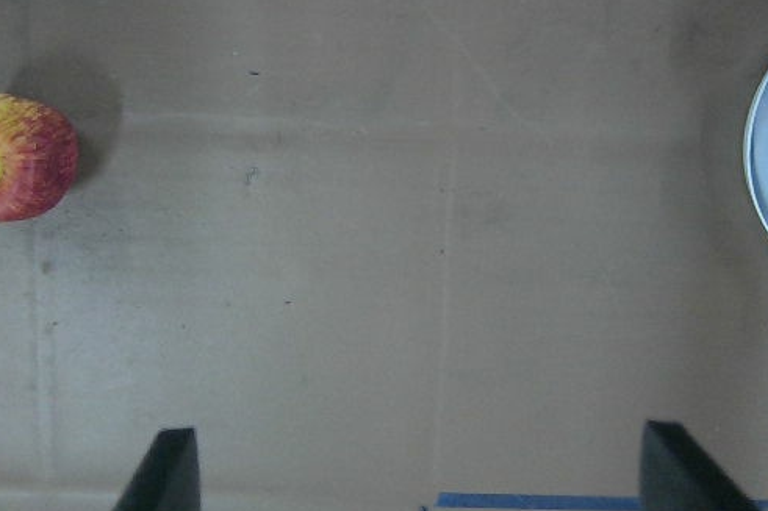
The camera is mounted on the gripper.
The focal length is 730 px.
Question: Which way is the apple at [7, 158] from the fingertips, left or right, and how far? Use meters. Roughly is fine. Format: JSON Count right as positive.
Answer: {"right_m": -0.20}

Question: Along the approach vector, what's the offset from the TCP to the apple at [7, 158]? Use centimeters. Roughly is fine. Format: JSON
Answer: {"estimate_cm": 22}

